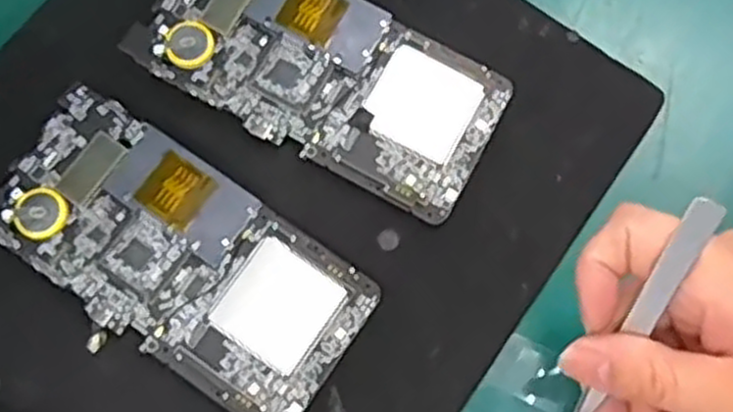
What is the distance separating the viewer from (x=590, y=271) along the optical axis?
27.0cm

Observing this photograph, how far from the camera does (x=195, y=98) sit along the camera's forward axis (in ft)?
1.08

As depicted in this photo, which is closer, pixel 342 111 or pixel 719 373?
pixel 719 373

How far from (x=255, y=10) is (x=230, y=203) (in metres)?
0.09

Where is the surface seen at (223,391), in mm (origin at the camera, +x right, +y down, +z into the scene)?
(-55, 72, 303)

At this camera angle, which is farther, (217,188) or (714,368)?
(217,188)

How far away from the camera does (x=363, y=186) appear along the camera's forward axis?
327 mm

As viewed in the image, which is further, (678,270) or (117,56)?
(117,56)

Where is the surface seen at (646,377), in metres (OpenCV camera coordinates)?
(0.093, 0.057, 0.261)

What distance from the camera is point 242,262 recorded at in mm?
316

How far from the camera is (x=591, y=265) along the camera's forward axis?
27.0 cm

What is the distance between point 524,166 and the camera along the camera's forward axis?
335 millimetres

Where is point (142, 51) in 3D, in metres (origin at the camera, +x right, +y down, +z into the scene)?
(-0.095, -0.066, 0.330)

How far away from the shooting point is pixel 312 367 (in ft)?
1.01

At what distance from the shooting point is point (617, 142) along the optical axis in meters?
0.34

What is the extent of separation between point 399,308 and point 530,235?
0.06 meters

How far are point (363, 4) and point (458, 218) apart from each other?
102mm

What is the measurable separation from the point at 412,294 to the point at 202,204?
93 mm

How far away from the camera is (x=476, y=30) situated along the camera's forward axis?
1.133ft

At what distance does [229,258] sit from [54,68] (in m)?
0.11

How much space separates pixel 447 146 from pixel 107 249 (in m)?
0.15
